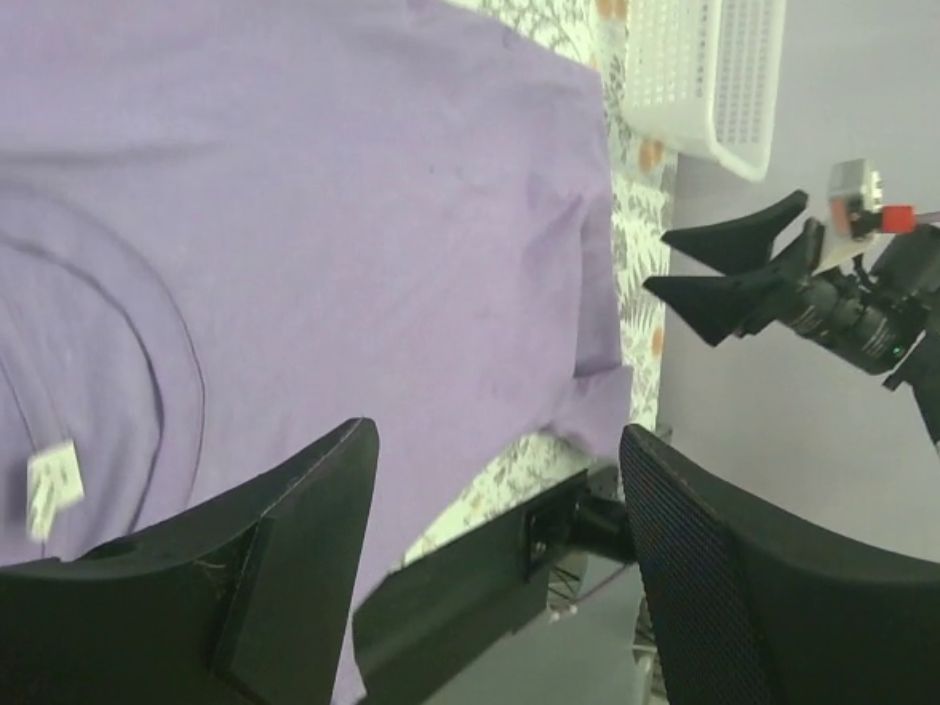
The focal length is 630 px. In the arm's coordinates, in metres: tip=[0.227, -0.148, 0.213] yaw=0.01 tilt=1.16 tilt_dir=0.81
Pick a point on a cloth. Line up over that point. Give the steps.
Cloth: at (307, 200)
Where the gripper would land: (85, 359)
Gap right in the picture ≈ 0.115 m
Gap up in the picture ≈ 0.071 m
Picture right, in the arm's axes = (cos(yaw), sin(yaw)) = (cos(0.01), sin(0.01)) = (1.000, 0.010)
Picture up, in the arm's axes = (-sin(yaw), cos(yaw)) = (-0.010, 1.000)
Move = gap right × picture right + gap up × picture up = 0.115 × (1.000, 0.010) + 0.071 × (-0.010, 1.000) = (0.114, 0.072) m
Goal = tip + move = (0.227, -0.148) + (0.114, 0.072) = (0.341, -0.076) m
Distance to move = √(0.114² + 0.072²) = 0.135 m
Lined up already (within 0.02 m)? 0.135 ≥ 0.02, so no
